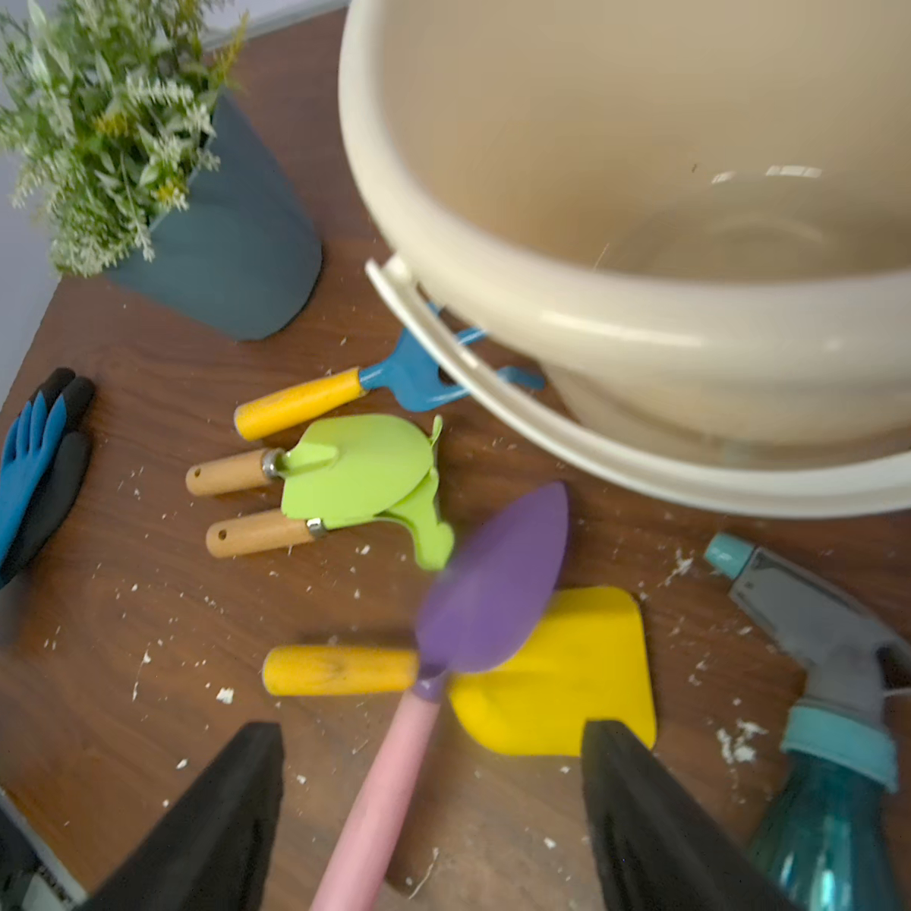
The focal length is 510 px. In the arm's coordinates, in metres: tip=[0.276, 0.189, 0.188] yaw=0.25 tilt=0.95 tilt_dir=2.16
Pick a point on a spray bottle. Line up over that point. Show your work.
Spray bottle: at (831, 789)
Going straight down, the gripper lands at: (570, 718)
Error right in the image ≈ 0.089 m
Error up in the image ≈ -0.018 m
Image right, in the arm's axes = (cos(yaw), sin(yaw)) = (cos(0.25), sin(0.25)) = (0.969, 0.247)
Image up, in the arm's axes = (-sin(yaw), cos(yaw)) = (-0.247, 0.969)
Move = error right * image right + error up * image up = 0.089 * (0.969, 0.247) + (-0.018) * (-0.247, 0.969) = (0.091, 0.005) m
Goal = tip + move = (0.276, 0.189) + (0.091, 0.005) = (0.367, 0.194) m
Distance to move = sqrt(0.091^2 + 0.005^2) = 0.091 m
Lined up before the move (within 0.02 m)? 0.091 >= 0.02, so no
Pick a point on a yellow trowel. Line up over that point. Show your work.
Yellow trowel: at (563, 670)
Going straight down, the gripper lands at: (570, 718)
Error right in the image ≈ 0.001 m
Error up in the image ≈ 0.019 m
Image right, in the arm's axes = (cos(yaw), sin(yaw)) = (cos(0.25), sin(0.25)) = (0.969, 0.247)
Image up, in the arm's axes = (-sin(yaw), cos(yaw)) = (-0.247, 0.969)
Move = error right * image right + error up * image up = 0.001 * (0.969, 0.247) + 0.019 * (-0.247, 0.969) = (-0.004, 0.019) m
Goal = tip + move = (0.276, 0.189) + (-0.004, 0.019) = (0.272, 0.208) m
Distance to move = sqrt((-0.004)^2 + 0.019^2) = 0.019 m
Lined up before the move (within 0.02 m)? 0.019 < 0.02, so yes
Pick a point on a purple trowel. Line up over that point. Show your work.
Purple trowel: at (493, 583)
Going straight down, the gripper lands at: (570, 718)
Error right in the image ≈ -0.026 m
Error up in the image ≈ 0.057 m
Image right, in the arm's axes = (cos(yaw), sin(yaw)) = (cos(0.25), sin(0.25)) = (0.969, 0.247)
Image up, in the arm's axes = (-sin(yaw), cos(yaw)) = (-0.247, 0.969)
Move = error right * image right + error up * image up = -0.026 * (0.969, 0.247) + 0.057 * (-0.247, 0.969) = (-0.039, 0.049) m
Goal = tip + move = (0.276, 0.189) + (-0.039, 0.049) = (0.237, 0.238) m
Distance to move = sqrt((-0.039)^2 + 0.049^2) = 0.063 m
Lined up before the move (within 0.02 m)? 0.063 >= 0.02, so no
